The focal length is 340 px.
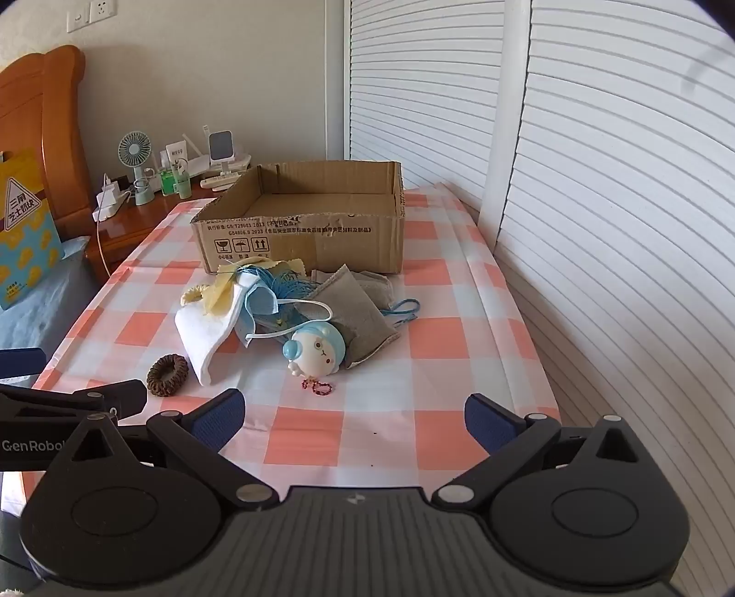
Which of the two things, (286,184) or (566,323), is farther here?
(286,184)

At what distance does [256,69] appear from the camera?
2.712 feet

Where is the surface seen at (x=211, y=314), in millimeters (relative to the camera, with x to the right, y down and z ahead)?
(-134, 0, 292)

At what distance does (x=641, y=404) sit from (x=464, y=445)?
0.267m

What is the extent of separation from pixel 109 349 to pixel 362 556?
382mm

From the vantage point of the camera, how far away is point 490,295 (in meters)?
0.367

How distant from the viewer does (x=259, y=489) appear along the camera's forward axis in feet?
0.205

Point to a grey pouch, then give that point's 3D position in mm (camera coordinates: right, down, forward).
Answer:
[363, 322], at (4, 7, 297)

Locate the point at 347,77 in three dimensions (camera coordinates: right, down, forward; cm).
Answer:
(-3.6, -75.0, 89.8)

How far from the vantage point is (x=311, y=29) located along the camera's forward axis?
792 millimetres

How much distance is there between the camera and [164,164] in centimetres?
73.9

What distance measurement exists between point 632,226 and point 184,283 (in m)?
0.532

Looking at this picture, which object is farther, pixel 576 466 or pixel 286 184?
pixel 286 184

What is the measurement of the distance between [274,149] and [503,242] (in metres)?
0.862

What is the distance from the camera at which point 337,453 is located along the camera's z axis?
23.0 cm

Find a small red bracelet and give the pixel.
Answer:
(317, 387)

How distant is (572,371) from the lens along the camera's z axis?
402mm

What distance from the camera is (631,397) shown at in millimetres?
307

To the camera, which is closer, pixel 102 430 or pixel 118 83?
pixel 102 430
